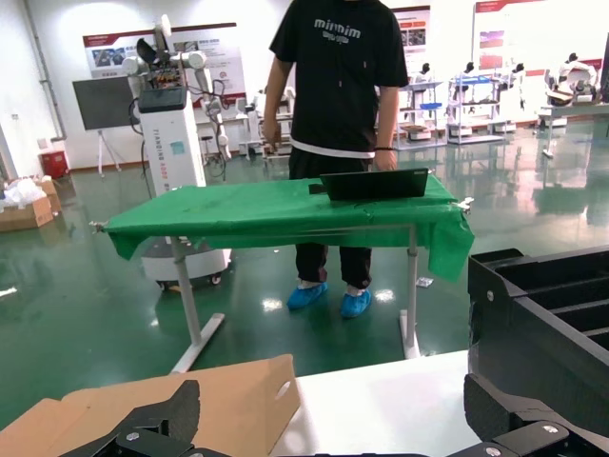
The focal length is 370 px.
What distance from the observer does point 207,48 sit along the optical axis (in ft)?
19.973

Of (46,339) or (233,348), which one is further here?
(46,339)

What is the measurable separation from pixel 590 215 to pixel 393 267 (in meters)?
1.881

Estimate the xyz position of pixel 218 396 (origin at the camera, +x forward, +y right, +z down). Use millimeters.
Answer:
(453, -103, 207)

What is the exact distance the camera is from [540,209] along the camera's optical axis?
10.633ft

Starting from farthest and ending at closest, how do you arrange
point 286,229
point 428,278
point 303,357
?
1. point 428,278
2. point 303,357
3. point 286,229

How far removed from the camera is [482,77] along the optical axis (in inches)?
239.49

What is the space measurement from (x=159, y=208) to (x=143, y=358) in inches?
33.72

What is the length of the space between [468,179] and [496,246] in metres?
1.914

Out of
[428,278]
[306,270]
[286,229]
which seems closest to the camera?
[286,229]

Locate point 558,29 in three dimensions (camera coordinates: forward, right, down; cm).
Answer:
(573.9, 397.1, -305.8)

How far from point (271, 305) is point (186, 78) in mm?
1700

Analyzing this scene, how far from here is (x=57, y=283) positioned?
9.068 ft

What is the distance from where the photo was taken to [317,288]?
6.909ft

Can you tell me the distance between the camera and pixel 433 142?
6.312 meters

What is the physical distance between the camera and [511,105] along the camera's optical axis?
6.289 meters

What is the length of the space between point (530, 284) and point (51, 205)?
5496 mm

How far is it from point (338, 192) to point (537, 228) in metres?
2.350

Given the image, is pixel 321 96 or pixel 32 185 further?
pixel 32 185

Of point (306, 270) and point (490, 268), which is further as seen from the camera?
point (306, 270)

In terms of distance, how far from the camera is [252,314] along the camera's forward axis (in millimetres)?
2088

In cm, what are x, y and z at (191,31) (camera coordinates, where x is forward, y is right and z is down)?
(598.8, -179.4, -315.0)

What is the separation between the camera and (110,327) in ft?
7.019
